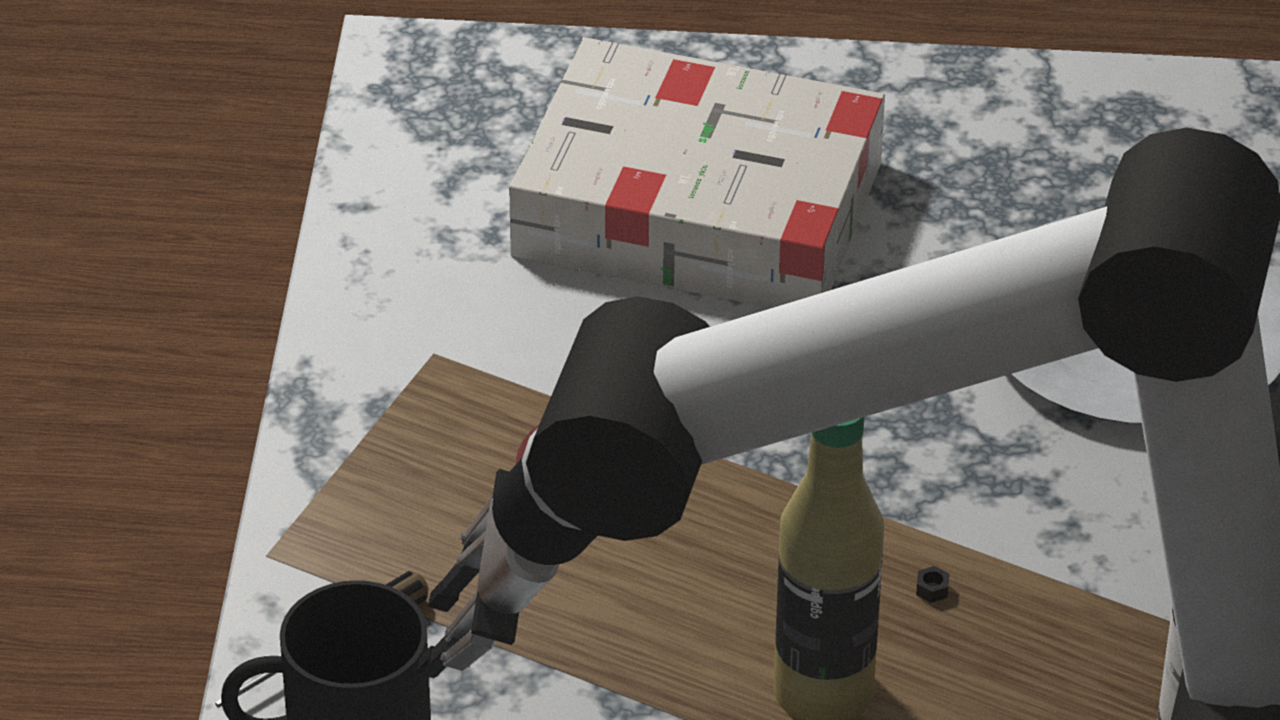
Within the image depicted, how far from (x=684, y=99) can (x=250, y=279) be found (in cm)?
127.0

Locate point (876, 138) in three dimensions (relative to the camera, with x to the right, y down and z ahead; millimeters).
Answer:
(160, -150, 2751)

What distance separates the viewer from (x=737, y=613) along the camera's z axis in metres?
2.476

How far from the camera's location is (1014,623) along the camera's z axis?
247.1 centimetres

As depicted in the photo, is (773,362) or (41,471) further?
(41,471)

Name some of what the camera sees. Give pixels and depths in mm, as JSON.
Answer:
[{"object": "box", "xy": [697, 175], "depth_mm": 2685}, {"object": "mug", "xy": [343, 655], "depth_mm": 2409}]

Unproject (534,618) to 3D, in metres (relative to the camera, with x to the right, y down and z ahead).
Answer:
(-0.064, 0.157, 2.472)

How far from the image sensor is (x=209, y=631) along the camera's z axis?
3.598 metres

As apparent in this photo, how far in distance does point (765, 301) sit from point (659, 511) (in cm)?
66.2

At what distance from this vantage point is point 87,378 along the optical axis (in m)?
3.838

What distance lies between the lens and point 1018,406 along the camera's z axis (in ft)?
8.571

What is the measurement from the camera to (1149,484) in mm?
2560

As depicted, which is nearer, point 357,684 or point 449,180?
point 357,684

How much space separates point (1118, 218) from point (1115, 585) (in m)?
0.590

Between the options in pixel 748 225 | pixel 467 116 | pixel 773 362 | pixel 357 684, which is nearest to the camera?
pixel 773 362

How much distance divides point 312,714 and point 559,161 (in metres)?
0.509

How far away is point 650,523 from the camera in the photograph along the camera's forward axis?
203.6 cm

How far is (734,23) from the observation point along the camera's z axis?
13.910 ft
